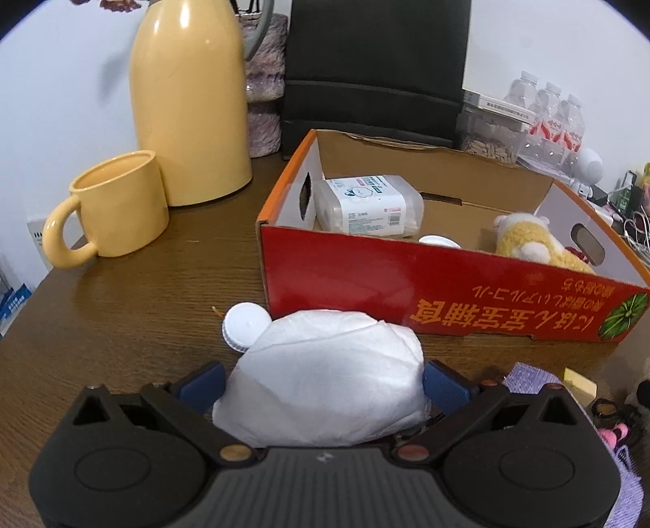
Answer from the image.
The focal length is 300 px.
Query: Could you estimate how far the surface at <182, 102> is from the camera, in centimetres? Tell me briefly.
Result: 22.7 centimetres, roughly.
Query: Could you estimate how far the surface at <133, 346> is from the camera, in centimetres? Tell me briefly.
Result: 16.7 centimetres, roughly.
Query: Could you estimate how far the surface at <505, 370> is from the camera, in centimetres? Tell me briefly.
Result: 16.5 centimetres, roughly.
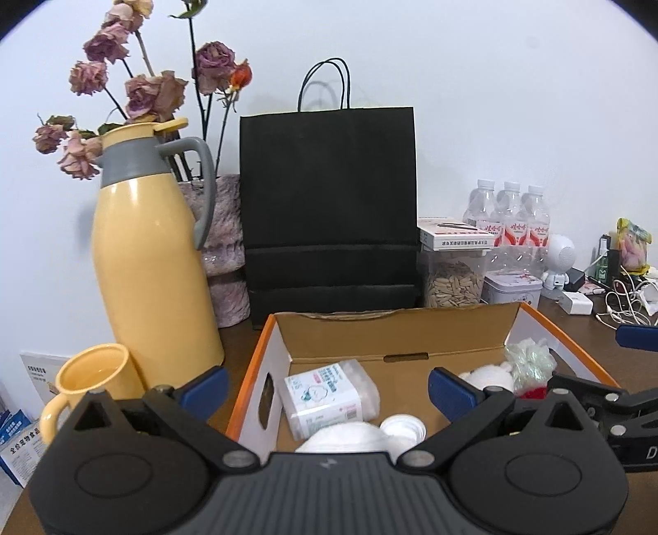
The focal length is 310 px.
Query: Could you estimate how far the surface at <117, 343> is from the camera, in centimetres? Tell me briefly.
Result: 29.6 centimetres, roughly.
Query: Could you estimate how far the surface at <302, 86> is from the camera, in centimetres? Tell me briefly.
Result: 41.0 centimetres, roughly.
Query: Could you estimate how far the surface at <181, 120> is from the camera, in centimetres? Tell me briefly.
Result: 25.8 centimetres, roughly.
